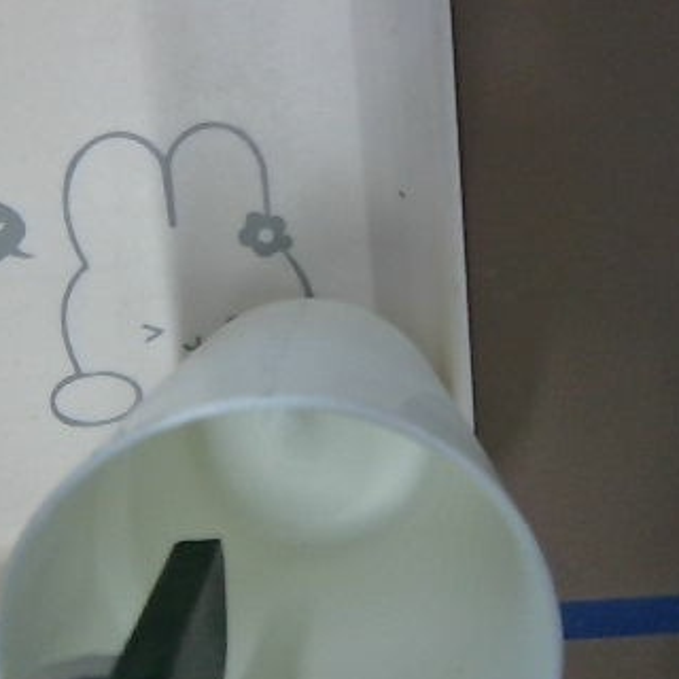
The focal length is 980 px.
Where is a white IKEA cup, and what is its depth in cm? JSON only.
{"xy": [306, 442], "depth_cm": 21.5}
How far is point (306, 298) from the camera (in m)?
0.207
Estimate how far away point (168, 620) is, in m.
0.125
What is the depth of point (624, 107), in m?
0.202
